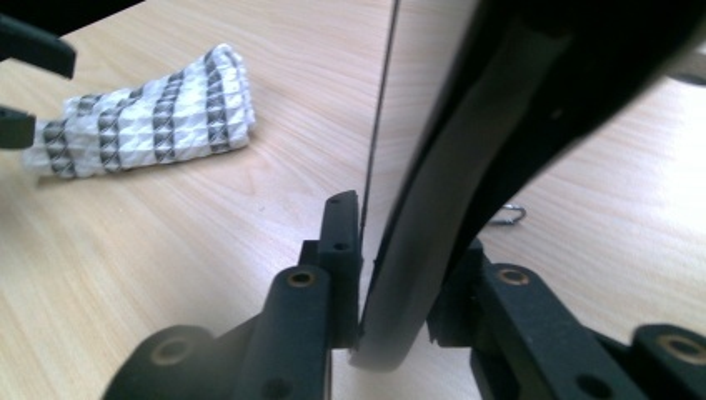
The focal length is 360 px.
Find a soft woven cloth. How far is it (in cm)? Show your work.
Position in the image: (182, 119)
Opposite edges: (24, 164), (248, 90)
Size in pixels = sqrt((248 - 24)**2 + (164 - 90)**2) = 236 px
Actual size ~ 15.2 cm
Distance = focal length * actual size / size in pixels = 360 * 15.2 / 236 = 23.2 cm
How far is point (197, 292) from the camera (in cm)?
18.5
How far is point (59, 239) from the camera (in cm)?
21.6
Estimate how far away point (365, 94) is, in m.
0.281
